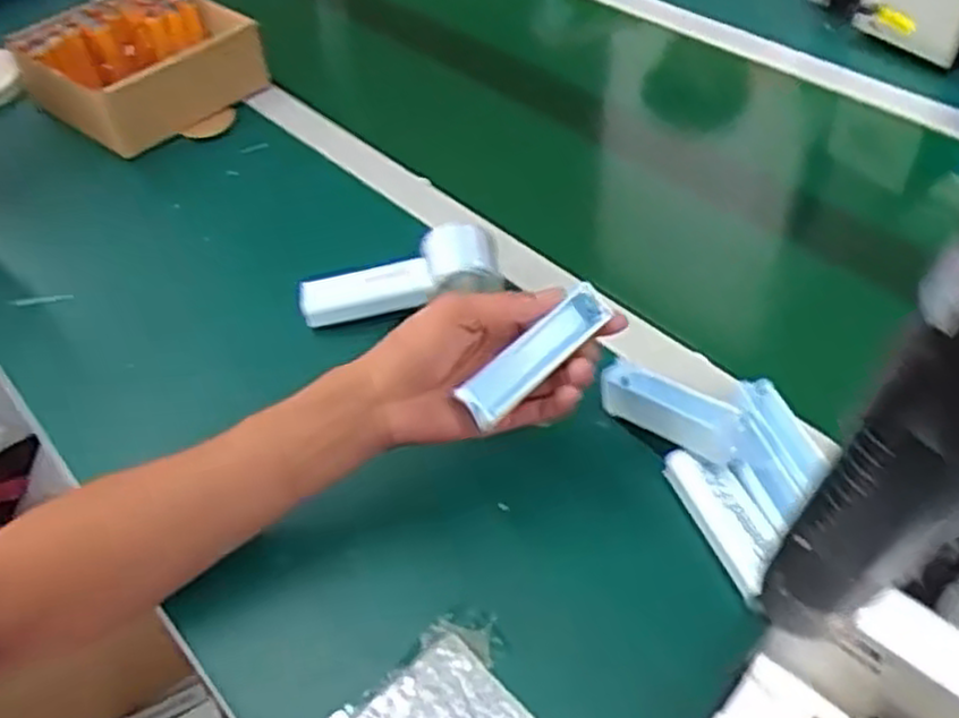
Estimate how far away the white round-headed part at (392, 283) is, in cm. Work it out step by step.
Edges: (298, 294), (497, 251)
Actual size: about 15.5 cm
Apparent size = sqrt((497 - 298)^2 + (294 - 251)^2) = 204 px
Focal length: about 850 px
Distance from the camera = focal length * actual size / apparent size = 850 * 15.5 / 204 = 64.6 cm
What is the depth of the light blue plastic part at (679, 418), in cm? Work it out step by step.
Edges: (600, 377), (738, 442)
Actual size: about 9.7 cm
Apparent size = sqrt((738 - 600)^2 + (442 - 377)^2) = 153 px
Distance from the camera = focal length * actual size / apparent size = 850 * 9.7 / 153 = 53.9 cm
